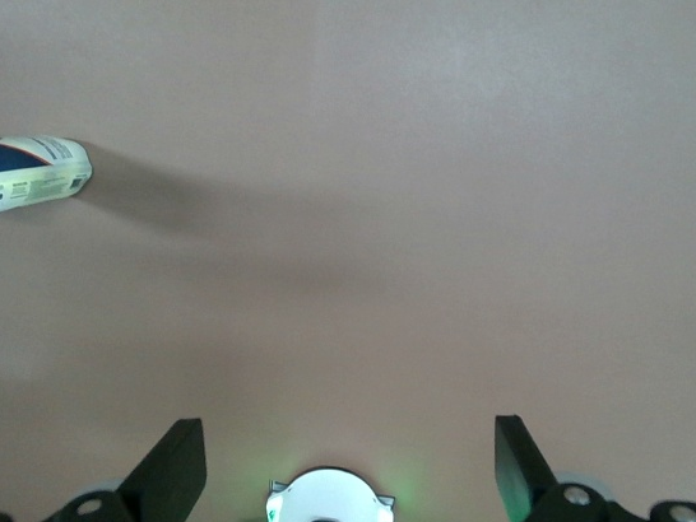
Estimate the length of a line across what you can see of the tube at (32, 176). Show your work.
True size ~ 7.6 cm
Opposite edges: (32, 136), (32, 204)
Apparent size = 204 - 136 = 68 px
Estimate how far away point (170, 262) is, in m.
0.641
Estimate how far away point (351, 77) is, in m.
0.581
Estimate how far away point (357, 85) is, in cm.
58.3
